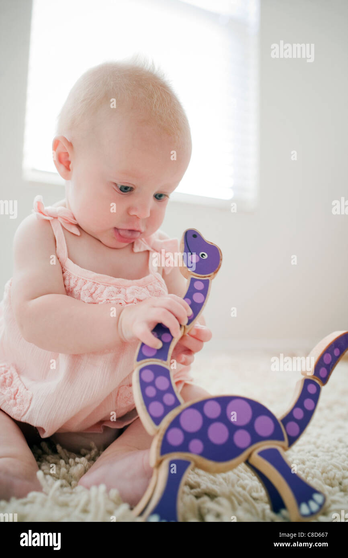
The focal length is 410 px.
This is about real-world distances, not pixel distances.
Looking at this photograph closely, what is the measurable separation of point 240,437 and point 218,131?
1730mm

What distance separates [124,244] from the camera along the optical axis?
0.64 m

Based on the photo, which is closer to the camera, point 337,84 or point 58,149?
point 58,149

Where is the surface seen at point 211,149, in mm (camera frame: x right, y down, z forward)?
(172, -598, 1870)

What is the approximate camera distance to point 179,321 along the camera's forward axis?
45 centimetres

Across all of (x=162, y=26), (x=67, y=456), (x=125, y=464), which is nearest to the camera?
(x=125, y=464)

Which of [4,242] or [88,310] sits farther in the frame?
[4,242]

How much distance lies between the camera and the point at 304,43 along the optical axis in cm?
198

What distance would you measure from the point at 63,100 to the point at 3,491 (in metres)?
1.38

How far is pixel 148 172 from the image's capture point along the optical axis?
1.82 ft

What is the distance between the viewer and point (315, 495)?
1.21 ft

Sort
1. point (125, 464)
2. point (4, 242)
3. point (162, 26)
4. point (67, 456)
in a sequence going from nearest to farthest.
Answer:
point (125, 464)
point (67, 456)
point (4, 242)
point (162, 26)

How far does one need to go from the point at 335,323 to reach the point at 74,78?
1617 millimetres

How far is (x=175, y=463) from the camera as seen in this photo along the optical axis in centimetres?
36

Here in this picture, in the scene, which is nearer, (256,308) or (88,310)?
(88,310)

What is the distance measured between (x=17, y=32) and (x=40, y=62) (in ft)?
0.36

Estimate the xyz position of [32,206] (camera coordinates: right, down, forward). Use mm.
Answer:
(-497, -255, 1422)

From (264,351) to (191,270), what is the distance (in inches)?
54.7

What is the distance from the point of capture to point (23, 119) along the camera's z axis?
139 centimetres

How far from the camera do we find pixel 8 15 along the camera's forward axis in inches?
54.1

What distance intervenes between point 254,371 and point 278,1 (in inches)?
68.7

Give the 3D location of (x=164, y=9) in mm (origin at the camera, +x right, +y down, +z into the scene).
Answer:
(-41, -1163, 1744)

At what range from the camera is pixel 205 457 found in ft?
1.19
